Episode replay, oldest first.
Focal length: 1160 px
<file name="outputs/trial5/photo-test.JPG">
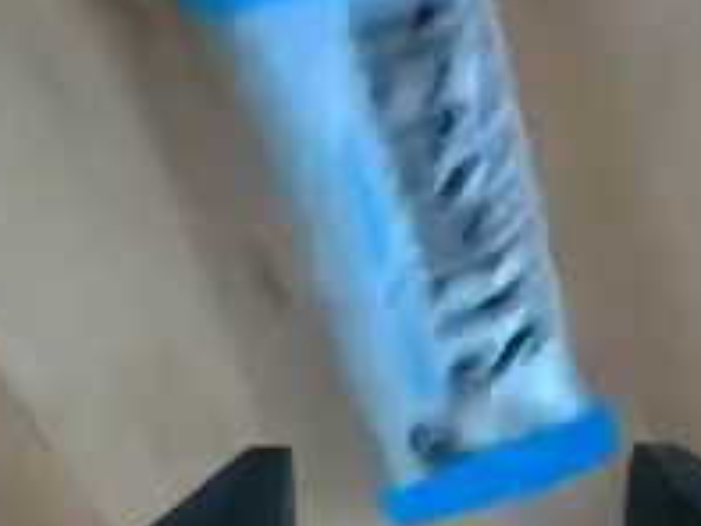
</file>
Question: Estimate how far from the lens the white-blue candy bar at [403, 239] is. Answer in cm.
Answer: 13.9 centimeters.

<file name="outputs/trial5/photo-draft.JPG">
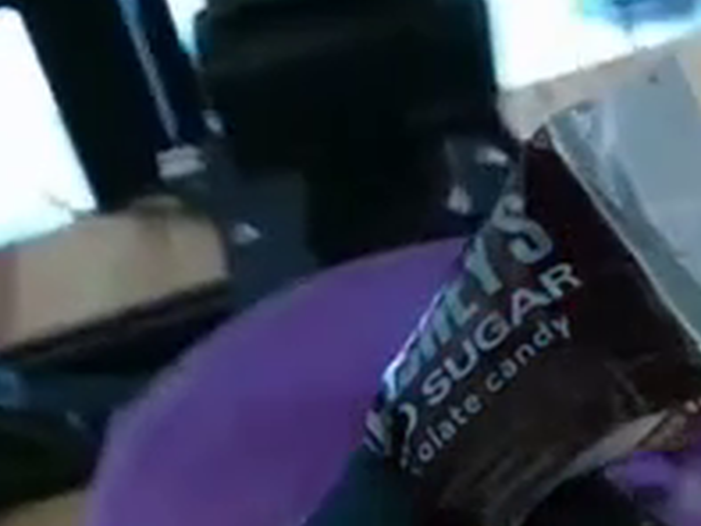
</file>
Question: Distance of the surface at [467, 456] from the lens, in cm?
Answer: 9.2 centimeters.

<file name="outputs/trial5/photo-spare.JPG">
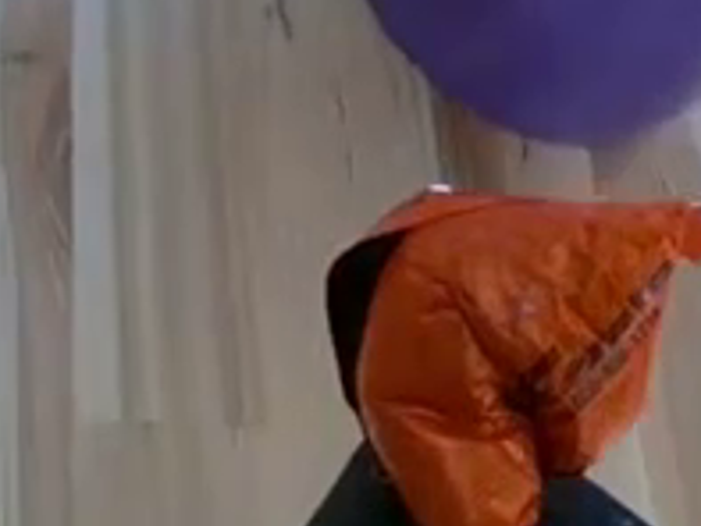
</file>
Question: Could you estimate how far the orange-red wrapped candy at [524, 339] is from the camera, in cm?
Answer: 8.1 centimeters.

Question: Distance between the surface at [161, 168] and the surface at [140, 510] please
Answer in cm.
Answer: 7.6 centimeters.

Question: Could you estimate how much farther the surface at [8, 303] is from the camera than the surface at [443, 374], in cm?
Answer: 15.2 centimeters.

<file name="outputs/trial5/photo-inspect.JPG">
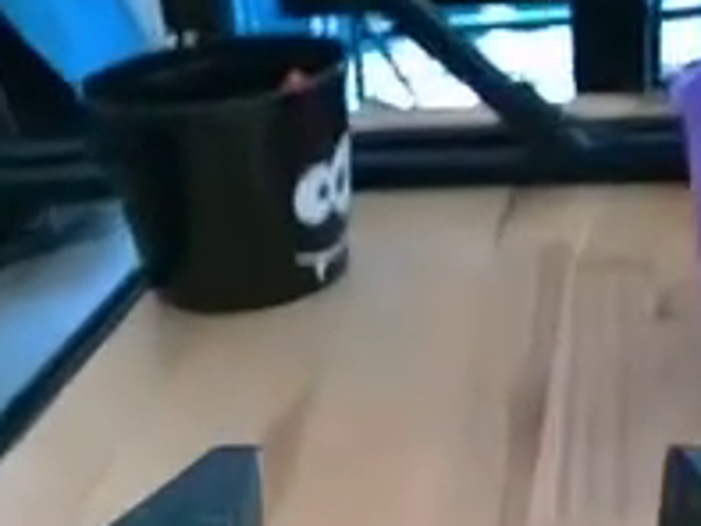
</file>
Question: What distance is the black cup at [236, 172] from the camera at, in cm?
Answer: 56.3 centimeters.

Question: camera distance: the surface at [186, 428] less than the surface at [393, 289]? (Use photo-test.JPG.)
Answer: Nope.

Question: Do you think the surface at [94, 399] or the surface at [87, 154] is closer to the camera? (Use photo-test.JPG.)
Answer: The surface at [87, 154].

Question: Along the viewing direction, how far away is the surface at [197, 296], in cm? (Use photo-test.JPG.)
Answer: 15.4 centimeters.

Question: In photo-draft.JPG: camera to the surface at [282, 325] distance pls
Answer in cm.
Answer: 27.2 centimeters.

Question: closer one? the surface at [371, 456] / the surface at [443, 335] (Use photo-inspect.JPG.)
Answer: The surface at [371, 456].

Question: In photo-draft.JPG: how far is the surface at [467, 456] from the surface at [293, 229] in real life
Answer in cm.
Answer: 35.2 centimeters.

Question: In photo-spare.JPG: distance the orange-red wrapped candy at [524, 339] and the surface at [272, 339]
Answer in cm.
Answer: 17.3 centimeters.

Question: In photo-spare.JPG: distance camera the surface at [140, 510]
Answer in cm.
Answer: 22.6 centimeters.

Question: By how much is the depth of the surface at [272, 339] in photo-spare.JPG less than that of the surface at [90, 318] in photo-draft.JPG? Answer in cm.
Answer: 23.8 centimeters.

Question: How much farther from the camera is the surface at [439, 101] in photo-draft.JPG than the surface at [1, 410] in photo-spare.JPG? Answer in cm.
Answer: 12.4 centimeters.

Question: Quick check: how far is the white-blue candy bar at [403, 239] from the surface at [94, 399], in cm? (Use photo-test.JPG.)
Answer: 5.3 centimeters.

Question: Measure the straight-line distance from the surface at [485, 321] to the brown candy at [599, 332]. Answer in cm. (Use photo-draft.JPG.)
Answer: 1.0 centimeters.

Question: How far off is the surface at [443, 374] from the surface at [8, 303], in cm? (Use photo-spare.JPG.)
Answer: 17.0 centimeters.

